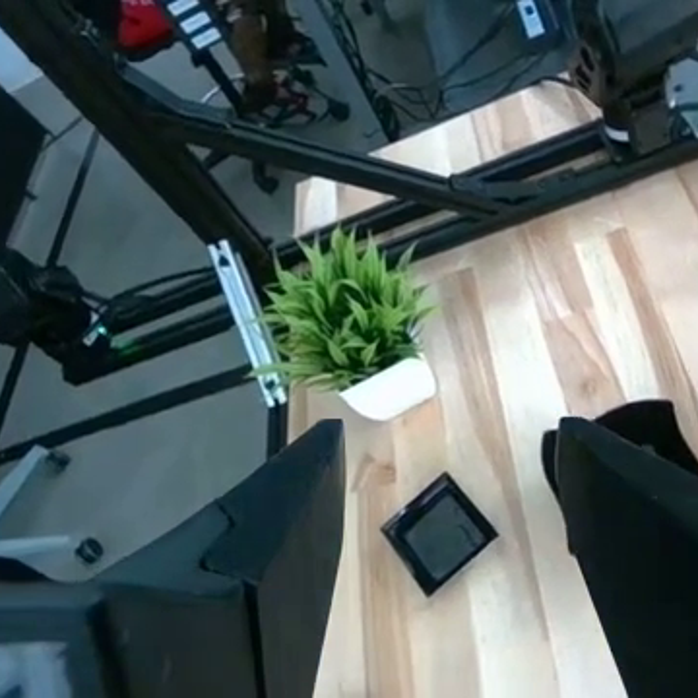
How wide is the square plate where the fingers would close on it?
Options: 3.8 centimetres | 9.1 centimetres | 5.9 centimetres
5.9 centimetres
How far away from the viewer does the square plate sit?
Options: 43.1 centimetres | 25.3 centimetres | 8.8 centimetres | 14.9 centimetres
43.1 centimetres
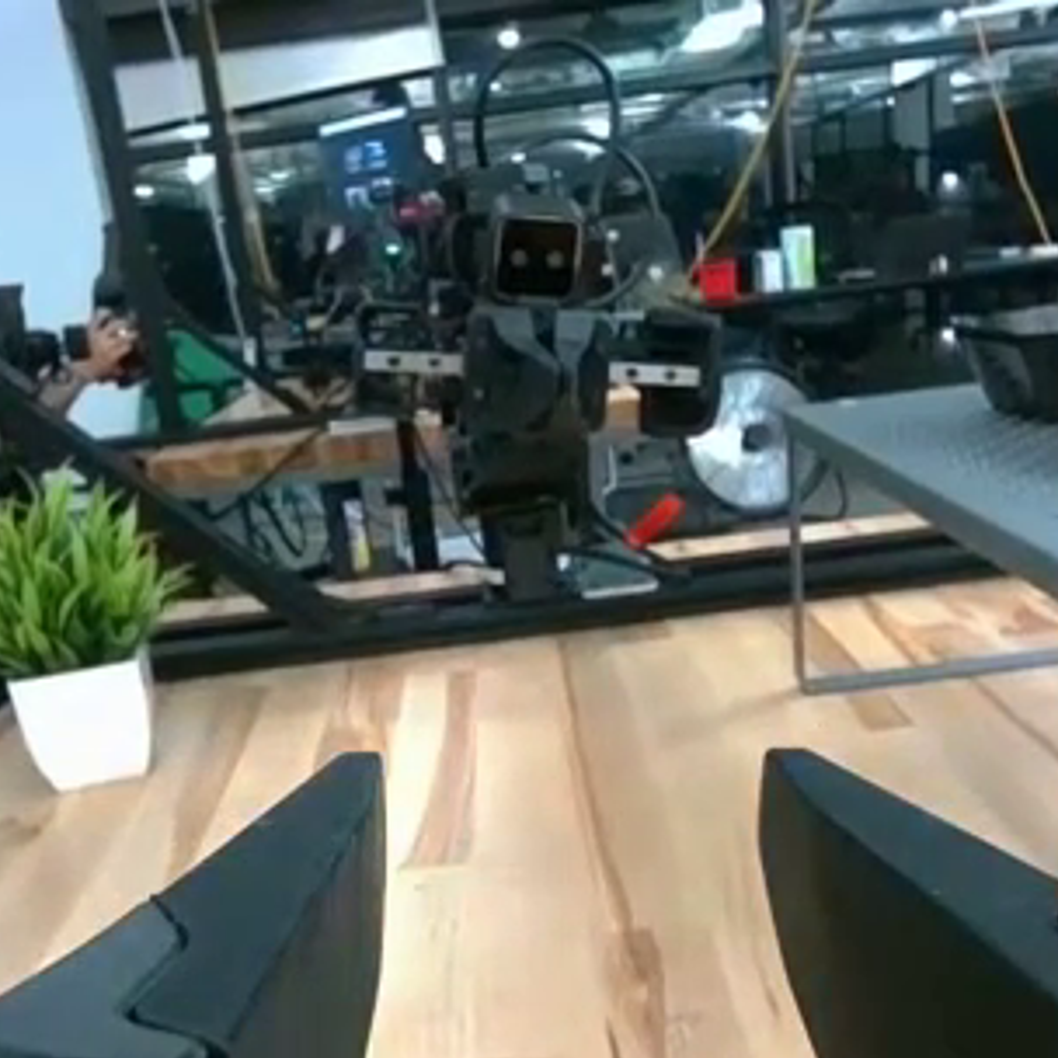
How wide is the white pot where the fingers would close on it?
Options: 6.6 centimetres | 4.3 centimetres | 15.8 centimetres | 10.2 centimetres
6.6 centimetres
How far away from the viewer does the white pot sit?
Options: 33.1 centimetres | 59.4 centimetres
59.4 centimetres
